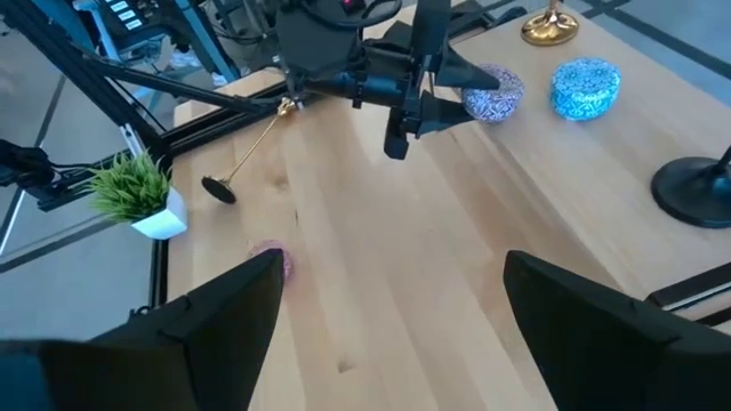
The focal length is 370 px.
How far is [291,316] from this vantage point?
50.0 cm

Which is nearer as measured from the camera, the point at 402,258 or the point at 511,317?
the point at 511,317

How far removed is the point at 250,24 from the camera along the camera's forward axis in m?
2.59

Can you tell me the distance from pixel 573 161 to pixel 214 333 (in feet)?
1.24

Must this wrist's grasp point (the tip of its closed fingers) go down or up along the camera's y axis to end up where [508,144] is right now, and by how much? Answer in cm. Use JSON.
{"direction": "up", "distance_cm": 8.1}

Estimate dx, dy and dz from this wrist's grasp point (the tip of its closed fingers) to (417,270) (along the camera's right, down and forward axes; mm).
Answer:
(60, 70, 384)

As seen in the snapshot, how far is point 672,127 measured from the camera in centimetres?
35.1

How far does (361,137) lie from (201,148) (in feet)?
1.15

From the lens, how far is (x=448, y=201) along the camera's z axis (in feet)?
1.78

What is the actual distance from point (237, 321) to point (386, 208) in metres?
0.49

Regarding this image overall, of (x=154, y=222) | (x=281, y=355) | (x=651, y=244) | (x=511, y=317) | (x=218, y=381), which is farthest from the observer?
(x=154, y=222)

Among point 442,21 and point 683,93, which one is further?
point 683,93

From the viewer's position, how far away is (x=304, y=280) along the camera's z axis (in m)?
0.53

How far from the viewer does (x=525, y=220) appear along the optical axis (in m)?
0.49

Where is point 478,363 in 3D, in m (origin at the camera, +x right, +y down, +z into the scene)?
(0.126, 0.178, 0.410)

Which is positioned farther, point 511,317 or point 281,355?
point 281,355

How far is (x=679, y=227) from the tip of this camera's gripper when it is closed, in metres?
0.31

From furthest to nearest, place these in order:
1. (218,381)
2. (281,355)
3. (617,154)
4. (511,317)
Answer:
(281,355), (511,317), (617,154), (218,381)

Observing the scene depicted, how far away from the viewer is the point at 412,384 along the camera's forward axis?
41.4 centimetres

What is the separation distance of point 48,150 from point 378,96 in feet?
10.40

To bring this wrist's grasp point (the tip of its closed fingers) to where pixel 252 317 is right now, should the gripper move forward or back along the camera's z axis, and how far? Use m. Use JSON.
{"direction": "back", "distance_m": 0.026}

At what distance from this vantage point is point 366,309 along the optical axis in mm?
479

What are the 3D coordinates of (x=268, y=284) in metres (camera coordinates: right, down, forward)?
(-0.024, 0.020, 0.093)

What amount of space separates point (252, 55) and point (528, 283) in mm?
2470

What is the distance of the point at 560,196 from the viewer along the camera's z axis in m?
0.34

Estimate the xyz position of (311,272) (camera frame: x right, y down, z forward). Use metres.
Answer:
(-0.075, 0.099, 0.532)

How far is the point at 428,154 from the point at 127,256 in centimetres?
182.4
